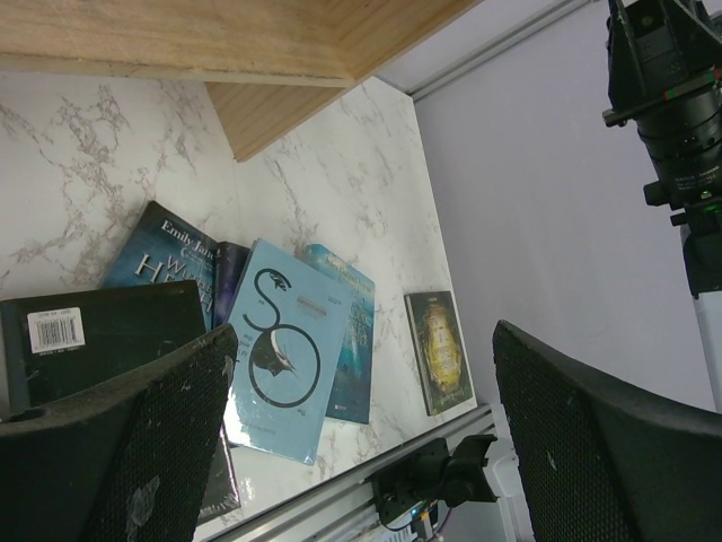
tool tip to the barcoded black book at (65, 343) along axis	101 millimetres
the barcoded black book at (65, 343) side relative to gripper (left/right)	Left
